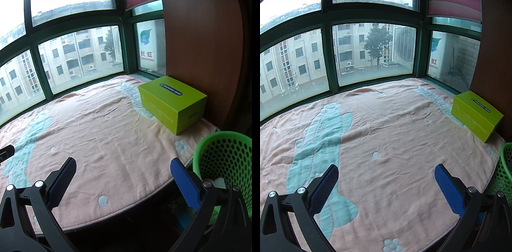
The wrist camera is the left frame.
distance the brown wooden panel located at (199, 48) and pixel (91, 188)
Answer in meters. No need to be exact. 0.49
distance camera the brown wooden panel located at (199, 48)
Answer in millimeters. 256
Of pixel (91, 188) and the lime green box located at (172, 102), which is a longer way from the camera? lime green box located at (172, 102)
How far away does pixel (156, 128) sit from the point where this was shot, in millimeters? 359
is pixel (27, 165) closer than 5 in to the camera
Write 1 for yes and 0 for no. 0
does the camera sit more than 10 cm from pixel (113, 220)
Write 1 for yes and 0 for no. 1
